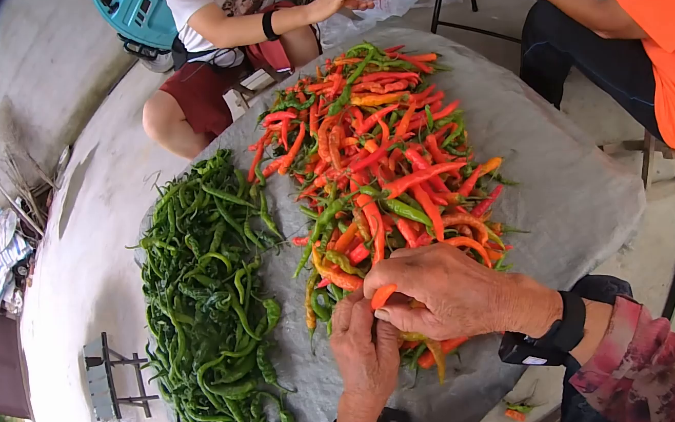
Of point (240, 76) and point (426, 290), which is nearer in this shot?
point (426, 290)

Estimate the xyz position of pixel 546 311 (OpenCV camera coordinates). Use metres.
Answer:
(0.167, 0.083, 0.207)

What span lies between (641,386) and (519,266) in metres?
0.221

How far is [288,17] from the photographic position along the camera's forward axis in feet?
2.004

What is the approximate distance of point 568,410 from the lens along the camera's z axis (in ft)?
0.868

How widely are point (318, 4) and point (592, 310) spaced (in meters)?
0.725

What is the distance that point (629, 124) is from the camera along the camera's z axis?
69.3 cm

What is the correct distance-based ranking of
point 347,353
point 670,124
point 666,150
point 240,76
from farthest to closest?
point 240,76 > point 666,150 > point 670,124 > point 347,353

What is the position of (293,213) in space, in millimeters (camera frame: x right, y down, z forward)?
(-76, 3, 542)

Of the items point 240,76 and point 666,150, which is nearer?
point 666,150

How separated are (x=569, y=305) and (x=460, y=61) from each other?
54.7 centimetres

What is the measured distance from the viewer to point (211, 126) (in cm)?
91.8

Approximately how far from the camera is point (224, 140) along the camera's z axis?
800 millimetres

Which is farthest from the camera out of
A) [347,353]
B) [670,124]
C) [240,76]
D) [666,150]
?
[240,76]

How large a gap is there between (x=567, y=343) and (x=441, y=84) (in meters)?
0.510

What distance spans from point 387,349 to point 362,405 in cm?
6.8

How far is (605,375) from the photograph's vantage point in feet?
0.588

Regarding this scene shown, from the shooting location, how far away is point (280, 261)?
523mm

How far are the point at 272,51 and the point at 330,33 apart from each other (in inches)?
29.89

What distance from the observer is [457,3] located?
1290mm

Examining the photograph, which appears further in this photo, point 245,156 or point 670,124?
point 245,156

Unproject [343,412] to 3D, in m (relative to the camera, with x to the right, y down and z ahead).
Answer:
(-0.006, 0.212, 0.289)

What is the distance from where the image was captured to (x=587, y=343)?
0.627 feet
